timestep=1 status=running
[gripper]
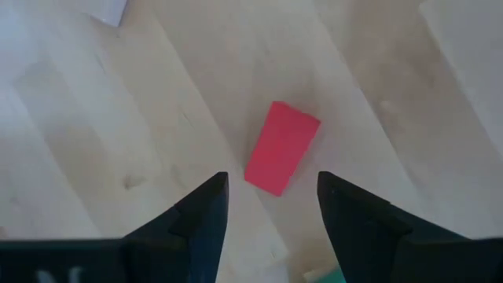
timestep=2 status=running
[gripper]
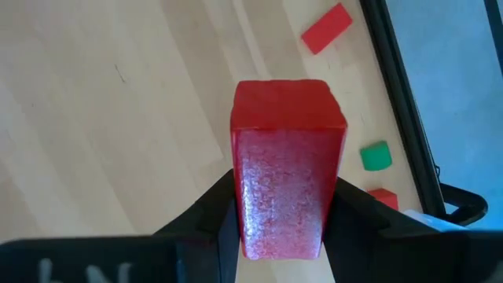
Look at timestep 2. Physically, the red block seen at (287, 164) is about 6.6 cm in length.
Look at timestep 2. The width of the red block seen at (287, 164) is 3.0 cm.
